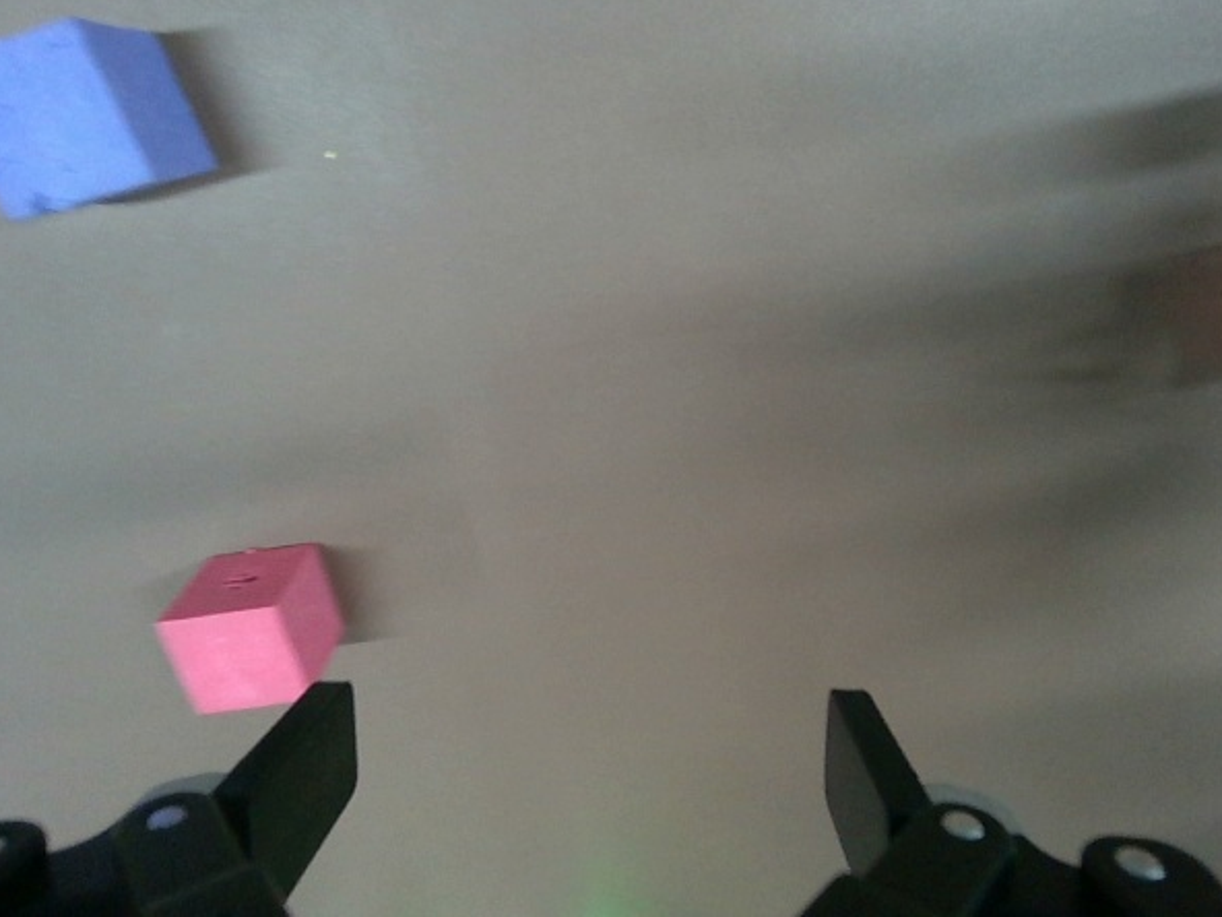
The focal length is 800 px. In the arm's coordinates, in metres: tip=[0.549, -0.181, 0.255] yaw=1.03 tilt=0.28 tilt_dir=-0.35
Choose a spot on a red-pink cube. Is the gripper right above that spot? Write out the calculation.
Red-pink cube: at (252, 626)
Going straight down, the gripper lands at: (593, 370)
Error right in the image ~ -0.172 m
Error up in the image ~ -0.110 m
Image right, in the arm's axes = (cos(yaw), sin(yaw)) = (cos(1.03), sin(1.03)) = (0.515, 0.857)
Image up, in the arm's axes = (-sin(yaw), cos(yaw)) = (-0.857, 0.515)
Move = error right * image right + error up * image up = -0.172 * (0.515, 0.857) + (-0.110) * (-0.857, 0.515) = (0.006, -0.204) m
New position = tip + move = (0.549, -0.181) + (0.006, -0.204) = (0.555, -0.385) m
Distance to move = sqrt(0.006**2 + (-0.204)**2) = 0.204 m
Lined up (within 0.02 m)? 0.204 >= 0.02, so no
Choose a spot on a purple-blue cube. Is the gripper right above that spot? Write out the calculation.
Purple-blue cube: at (79, 116)
Going straight down, the gripper lands at: (593, 370)
Error right in the image ~ -0.189 m
Error up in the image ~ 0.124 m
Image right, in the arm's axes = (cos(yaw), sin(yaw)) = (cos(1.03), sin(1.03)) = (0.515, 0.857)
Image up, in the arm's axes = (-sin(yaw), cos(yaw)) = (-0.857, 0.515)
Move = error right * image right + error up * image up = -0.189 * (0.515, 0.857) + 0.124 * (-0.857, 0.515) = (-0.204, -0.098) m
New position = tip + move = (0.549, -0.181) + (-0.204, -0.098) = (0.345, -0.279) m
Distance to move = sqrt((-0.204)**2 + (-0.098)**2) = 0.226 m
Lined up (within 0.02 m)? 0.226 >= 0.02, so no
